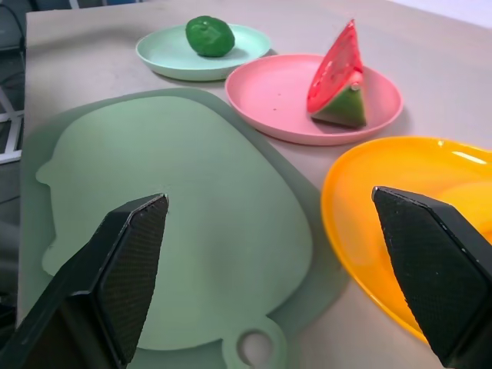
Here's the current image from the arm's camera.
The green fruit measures 68 mm across.
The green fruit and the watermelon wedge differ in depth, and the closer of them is the watermelon wedge.
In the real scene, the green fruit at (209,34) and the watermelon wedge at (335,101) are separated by 242 mm, point to point.
